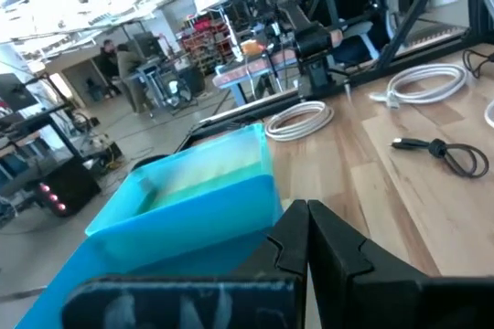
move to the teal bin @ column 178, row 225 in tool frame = left: 14 cm, down: 14 cm, forward: 23 cm
